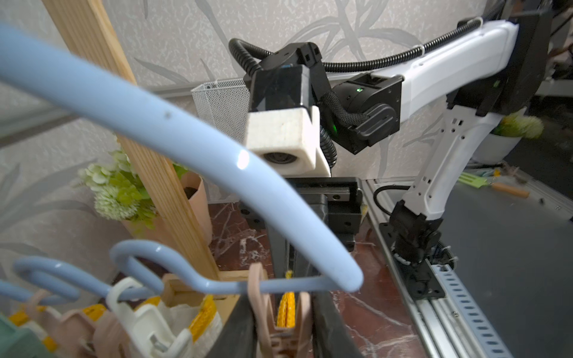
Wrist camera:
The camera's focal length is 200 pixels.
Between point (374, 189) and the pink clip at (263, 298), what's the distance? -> 71.2 cm
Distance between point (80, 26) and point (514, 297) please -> 78.9 cm
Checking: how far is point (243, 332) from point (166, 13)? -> 70.1 cm
